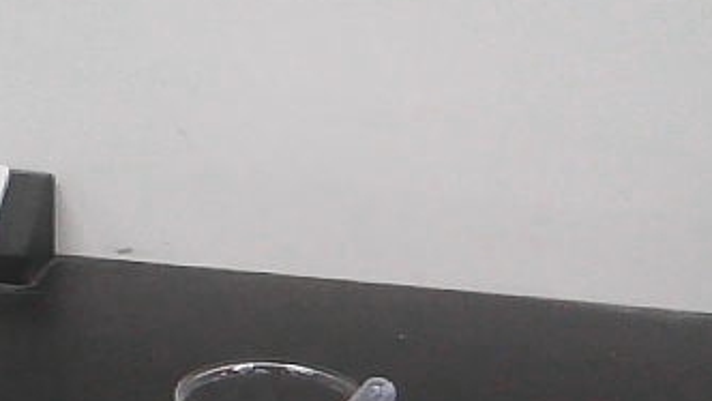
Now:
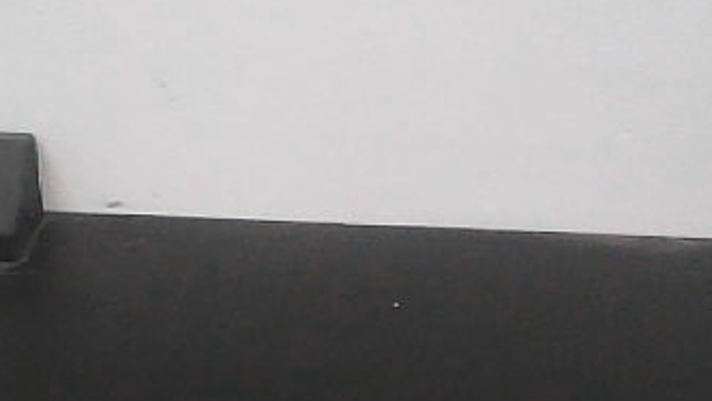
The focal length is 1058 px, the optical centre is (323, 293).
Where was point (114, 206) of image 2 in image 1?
[125, 253]
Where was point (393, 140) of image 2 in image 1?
[400, 198]
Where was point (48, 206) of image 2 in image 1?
[59, 249]
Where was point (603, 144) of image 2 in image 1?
[603, 212]
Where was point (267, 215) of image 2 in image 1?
[273, 269]
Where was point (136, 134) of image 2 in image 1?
[151, 180]
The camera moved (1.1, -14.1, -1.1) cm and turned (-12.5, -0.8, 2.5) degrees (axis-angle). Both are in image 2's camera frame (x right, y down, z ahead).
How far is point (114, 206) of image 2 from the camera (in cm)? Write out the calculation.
Same point in image 1: (125, 253)
Lens distortion: small
Corrected for the turn = (125, 253) rotated by (12.5, 0.8, -2.5) degrees = (127, 25)
Shift in y = 25 - 206 = -181 px
Pixels from centre = 25 - 293 = -268 px
Depth = (focal length · move down - pixels from centre · move ahead) / shift = (1058 · (-14.1) - (-268) · (-1.1)) / (-181) = (-14917.8 - 294.8) / (-181) = -15212.6 / (-181) = 84.0 cm
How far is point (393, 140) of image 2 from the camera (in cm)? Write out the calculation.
Same point in image 1: (400, 198)
Lens distortion: small
Corrected for the turn = (400, 198) rotated by (12.5, 0.8, -2.5) degrees = (409, -47)
Shift in y = -47 - 140 = -187 px
Pixels from centre = -47 - 293 = -340 px
Depth = (focal length · move down - pixels from centre · move ahead) / shift = (1058 · (-14.1) - (-340) · (-1.1)) / (-187) = (-14917.8 - 374) / (-187) = -15291.8 / (-187) = 81.8 cm
